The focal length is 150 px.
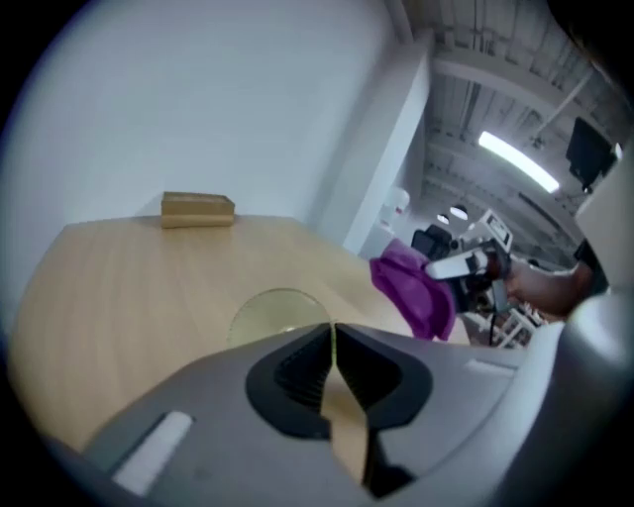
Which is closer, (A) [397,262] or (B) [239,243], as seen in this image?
(A) [397,262]

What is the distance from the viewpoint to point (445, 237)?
1345 mm

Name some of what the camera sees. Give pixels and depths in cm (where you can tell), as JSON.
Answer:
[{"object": "cloth", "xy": [411, 292], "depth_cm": 16.6}, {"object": "pale yellow-green mug", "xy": [278, 312]}]

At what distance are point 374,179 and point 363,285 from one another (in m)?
0.764

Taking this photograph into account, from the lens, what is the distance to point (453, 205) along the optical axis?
2.672m

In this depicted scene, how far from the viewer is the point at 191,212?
34.6 cm

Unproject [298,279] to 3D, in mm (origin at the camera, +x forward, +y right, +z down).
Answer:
(367, -59, 70)

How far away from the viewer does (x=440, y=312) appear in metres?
0.157

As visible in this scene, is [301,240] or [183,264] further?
[301,240]

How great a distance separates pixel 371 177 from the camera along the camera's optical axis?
87.6cm

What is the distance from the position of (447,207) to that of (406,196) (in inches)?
95.92

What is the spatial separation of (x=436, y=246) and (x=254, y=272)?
5.868 ft

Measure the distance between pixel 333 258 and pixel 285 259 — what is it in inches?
7.63

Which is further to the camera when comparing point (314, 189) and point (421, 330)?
point (314, 189)

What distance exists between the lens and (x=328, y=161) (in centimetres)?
83.2

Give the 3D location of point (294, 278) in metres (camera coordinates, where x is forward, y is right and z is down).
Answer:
(0.363, -0.069, 0.067)

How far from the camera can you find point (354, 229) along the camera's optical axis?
1.063 meters

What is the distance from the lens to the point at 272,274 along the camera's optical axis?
345 millimetres
